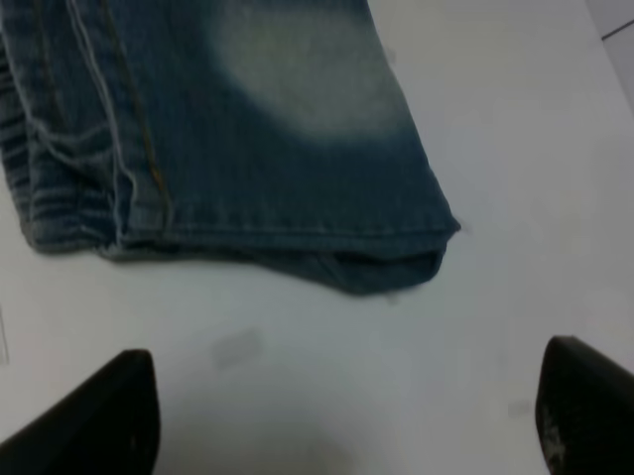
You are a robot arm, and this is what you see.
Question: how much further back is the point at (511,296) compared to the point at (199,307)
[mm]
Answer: 154 millimeters

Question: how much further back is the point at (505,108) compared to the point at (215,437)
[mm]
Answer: 240 millimeters

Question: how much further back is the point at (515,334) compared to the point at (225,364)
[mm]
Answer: 144 millimeters

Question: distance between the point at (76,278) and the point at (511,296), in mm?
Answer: 292 millimeters

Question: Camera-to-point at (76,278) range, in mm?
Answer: 233 millimeters

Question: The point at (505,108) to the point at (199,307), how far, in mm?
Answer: 330 millimeters

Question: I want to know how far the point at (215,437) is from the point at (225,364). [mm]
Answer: 30 millimeters

